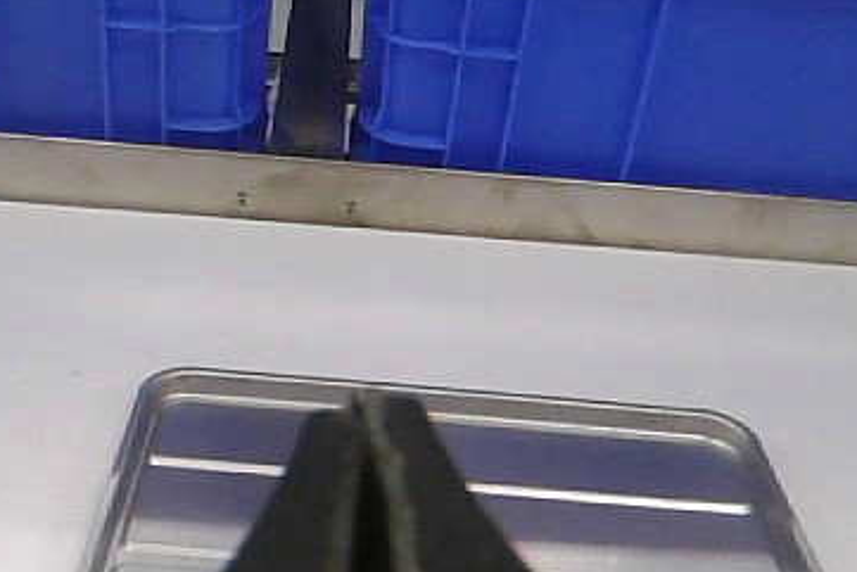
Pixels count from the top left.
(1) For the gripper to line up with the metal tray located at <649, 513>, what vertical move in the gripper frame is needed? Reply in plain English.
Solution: In the tool frame, the up-or-down offset from the tool line to the metal tray located at <649, 513> is 18.7 cm down.
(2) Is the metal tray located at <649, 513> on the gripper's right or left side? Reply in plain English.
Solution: The metal tray located at <649, 513> is positioned to the gripper's right.
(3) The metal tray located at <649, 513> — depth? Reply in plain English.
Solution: The distance from the camera to the metal tray located at <649, 513> is 41.4 cm.
